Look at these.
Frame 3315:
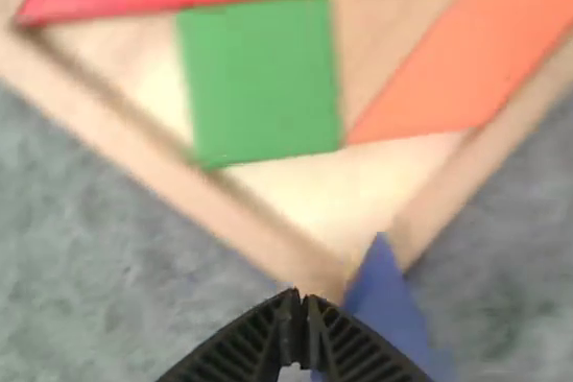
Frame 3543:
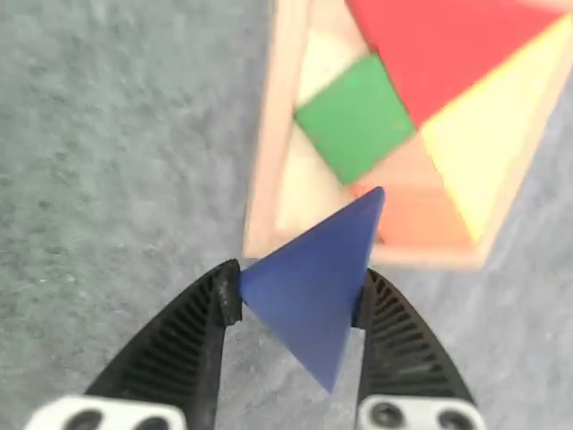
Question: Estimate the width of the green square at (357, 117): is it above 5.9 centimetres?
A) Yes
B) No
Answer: B

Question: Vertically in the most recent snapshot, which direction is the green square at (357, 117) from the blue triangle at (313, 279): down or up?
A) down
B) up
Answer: B

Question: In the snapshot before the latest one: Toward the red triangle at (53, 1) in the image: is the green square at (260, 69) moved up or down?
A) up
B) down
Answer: A

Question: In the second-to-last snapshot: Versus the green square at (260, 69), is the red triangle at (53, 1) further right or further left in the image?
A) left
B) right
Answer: A

